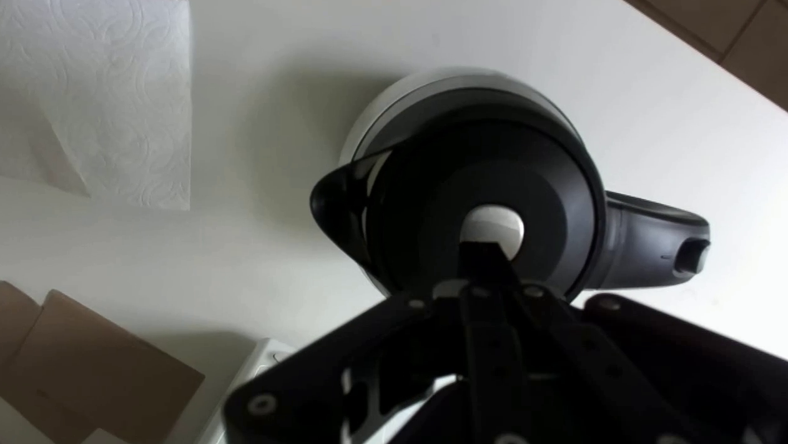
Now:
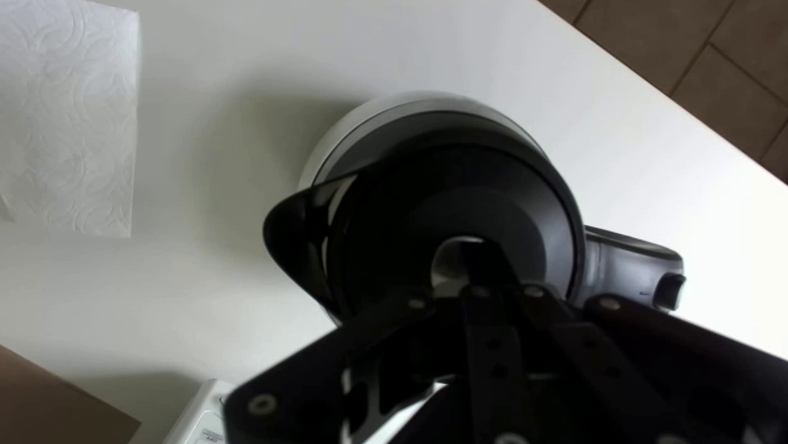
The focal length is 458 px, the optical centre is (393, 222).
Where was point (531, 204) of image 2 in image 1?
[553, 175]
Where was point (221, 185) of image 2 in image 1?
[268, 161]
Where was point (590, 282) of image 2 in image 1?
[610, 247]
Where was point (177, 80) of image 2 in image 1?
[225, 63]
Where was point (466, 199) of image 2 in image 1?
[492, 171]
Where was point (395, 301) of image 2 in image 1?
on the gripper
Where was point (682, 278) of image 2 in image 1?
[706, 243]
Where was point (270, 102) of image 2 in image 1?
[312, 81]
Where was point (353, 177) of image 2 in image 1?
[388, 152]
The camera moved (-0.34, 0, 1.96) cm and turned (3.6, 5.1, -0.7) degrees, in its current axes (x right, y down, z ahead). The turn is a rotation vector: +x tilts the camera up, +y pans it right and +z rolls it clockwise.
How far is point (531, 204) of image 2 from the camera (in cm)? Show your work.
Same point in image 1: (553, 175)
Lens distortion: small
Without the rotation = (553, 175) rotated by (-3.6, -5.1, 0.7) degrees = (508, 206)
Parallax in x = 508 − 531 = -23 px
Pixels from centre = 508 − 393 = 115 px
Depth = (focal length × move right − pixels from centre × move ahead) ÷ parallax = (458 × (-0.34) − 115 × 1.96) ÷ (-23) = (-155.72 − 225.4) ÷ (-23) = -381.12 ÷ (-23) = 16.6 cm
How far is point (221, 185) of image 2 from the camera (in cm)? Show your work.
Same point in image 1: (268, 161)
Lens distortion: small
Without the rotation = (268, 161) rotated by (-3.6, -5.1, 0.7) degrees = (225, 187)
Parallax in x = 225 − 221 = 4 px, too small to triangulate
Depth by eye ≈ 37.8 cm
